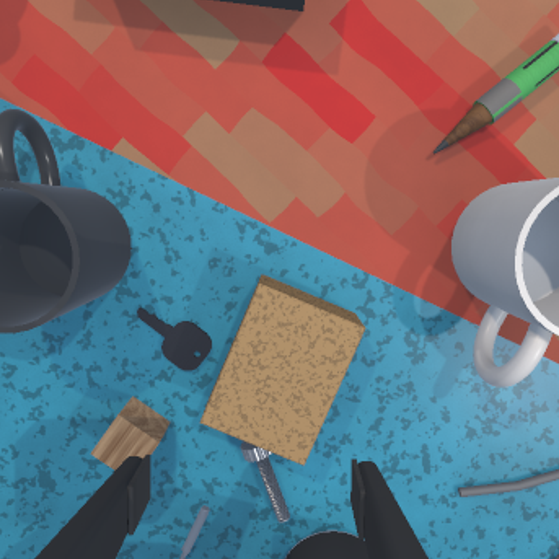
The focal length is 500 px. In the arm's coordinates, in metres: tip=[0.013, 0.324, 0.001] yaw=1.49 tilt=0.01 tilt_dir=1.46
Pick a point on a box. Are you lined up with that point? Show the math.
Box: at (282, 370)
Spot straight below the gripper: (261, 376)
Error right in the picture ≈ 0.011 m
Error up in the picture ≈ 0.004 m
Picture right, in the arm's axes = (cos(yaw), sin(yaw)) = (cos(1.49), sin(1.49)) = (0.081, 0.997)
Picture up, in the arm's axes = (-sin(yaw), cos(yaw)) = (-0.997, 0.081)
Move = error right · picture right + error up · picture up = 0.011 · (0.081, 0.997) + 0.004 · (-0.997, 0.081) = (-0.003, 0.011) m
Target = tip + move = (0.013, 0.324) + (-0.003, 0.011) = (0.010, 0.335) m
Distance to move = √((-0.003)² + 0.011²) = 0.011 m
Lined up (within 0.02 m)? 0.011 < 0.02, so yes
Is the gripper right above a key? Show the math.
Key: at (180, 341)
Spot straight below the gripper: (261, 376)
Error right in the picture ≈ -0.050 m
Error up in the picture ≈ 0.009 m
Picture right, in the arm's axes = (cos(yaw), sin(yaw)) = (cos(1.49), sin(1.49)) = (0.081, 0.997)
Picture up, in the arm's axes = (-sin(yaw), cos(yaw)) = (-0.997, 0.081)
Move = error right · picture right + error up · picture up = -0.050 · (0.081, 0.997) + 0.009 · (-0.997, 0.081) = (-0.013, -0.049) m
Target = tip + move = (0.013, 0.324) + (-0.013, -0.049) = (0.000, 0.275) m
Distance to move = √((-0.013)² + (-0.049)²) = 0.051 m
Lined up (within 0.02 m)? 0.051 ≥ 0.02, so no
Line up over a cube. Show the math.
Cube: at (131, 434)
Spot straight below the gripper: (261, 376)
Error right in the picture ≈ -0.072 m
Error up in the picture ≈ -0.037 m
Picture right, in the arm's axes = (cos(yaw), sin(yaw)) = (cos(1.49), sin(1.49)) = (0.081, 0.997)
Picture up, in the arm's axes = (-sin(yaw), cos(yaw)) = (-0.997, 0.081)
Move = error right · picture right + error up · picture up = -0.072 · (0.081, 0.997) + (-0.037) · (-0.997, 0.081) = (0.031, -0.075) m
Target = tip + move = (0.013, 0.324) + (0.031, -0.075) = (0.044, 0.249) m
Distance to move = √(0.031² + (-0.075)²) = 0.081 m
Lined up before the move (within 0.02 m)? 0.081 ≥ 0.02, so no
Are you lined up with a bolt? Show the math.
Bolt: at (268, 478)
Spot straight below the gripper: (261, 376)
Error right in the picture ≈ 0.004 m
Error up in the picture ≈ -0.070 m
Picture right, in the arm's axes = (cos(yaw), sin(yaw)) = (cos(1.49), sin(1.49)) = (0.081, 0.997)
Picture up, in the arm's axes = (-sin(yaw), cos(yaw)) = (-0.997, 0.081)
Move = error right · picture right + error up · picture up = 0.004 · (0.081, 0.997) + (-0.070) · (-0.997, 0.081) = (0.070, -0.002) m
Target = tip + move = (0.013, 0.324) + (0.070, -0.002) = (0.083, 0.322) m
Distance to move = √(0.070² + (-0.002)²) = 0.070 m
Lined up (within 0.02 m)? 0.070 ≥ 0.02, so no
